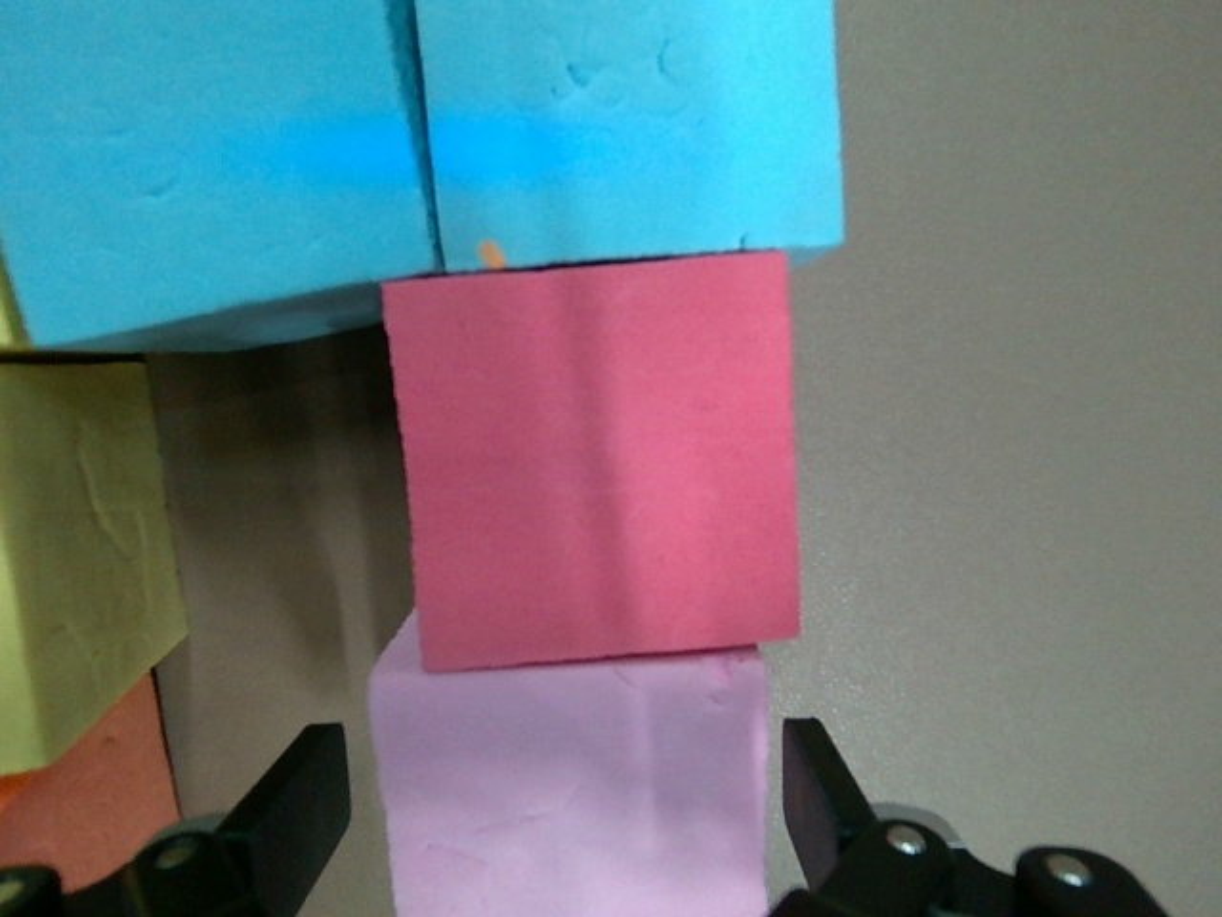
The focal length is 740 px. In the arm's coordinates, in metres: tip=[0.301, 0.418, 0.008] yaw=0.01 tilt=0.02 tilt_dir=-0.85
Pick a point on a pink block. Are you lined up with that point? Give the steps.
Pink block: at (575, 784)
Spot straight below the gripper: (566, 730)
Offset right in the image: about 0.003 m
Offset up in the image: about 0.014 m (measured in the arm's xy plane; from this camera angle, the point appears below the landing spot)
Image right, in the arm's axes = (cos(yaw), sin(yaw)) = (cos(0.01), sin(0.01)) = (1.000, 0.010)
Image up, in the arm's axes = (-sin(yaw), cos(yaw)) = (-0.010, 1.000)
Move = offset right * image right + offset up * image up = 0.003 * (1.000, 0.010) + 0.014 * (-0.010, 1.000) = (0.003, 0.014) m
Target = tip + move = (0.301, 0.418) + (0.003, 0.014) = (0.304, 0.432) m
Length of the move = sqrt(0.003^2 + 0.014^2) = 0.014 m
Lined up (within 0.02 m)? 0.014 < 0.02, so yes
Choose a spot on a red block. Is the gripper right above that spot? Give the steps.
Red block: at (596, 449)
Spot straight below the gripper: (566, 730)
Offset right in the image: about 0.008 m
Offset up in the image: about 0.068 m
Image right, in the arm's axes = (cos(yaw), sin(yaw)) = (cos(0.01), sin(0.01)) = (1.000, 0.010)
Image up, in the arm's axes = (-sin(yaw), cos(yaw)) = (-0.010, 1.000)
Move = offset right * image right + offset up * image up = 0.008 * (1.000, 0.010) + 0.068 * (-0.010, 1.000) = (0.007, 0.068) m
Target = tip + move = (0.301, 0.418) + (0.007, 0.068) = (0.308, 0.486) m
Length of the move = sqrt(0.007^2 + 0.068^2) = 0.068 m
Lined up (within 0.02 m)? 0.068 >= 0.02, so no
